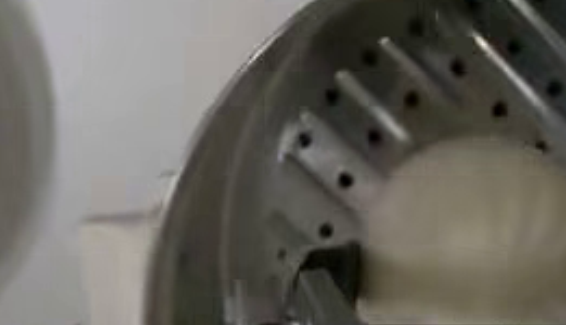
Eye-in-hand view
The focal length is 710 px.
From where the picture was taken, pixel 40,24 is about 46.9 centimetres away.
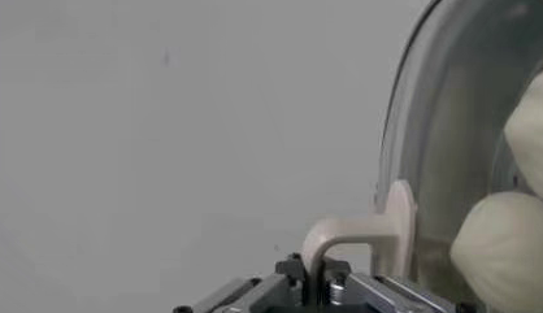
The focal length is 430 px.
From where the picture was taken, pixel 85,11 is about 51.5 centimetres away.
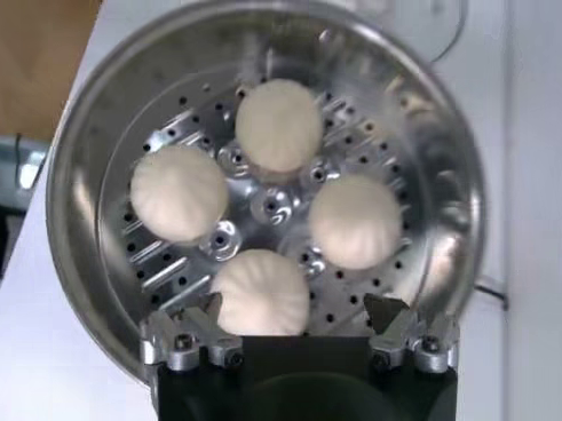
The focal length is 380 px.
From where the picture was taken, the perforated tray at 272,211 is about 32.2 centimetres away.
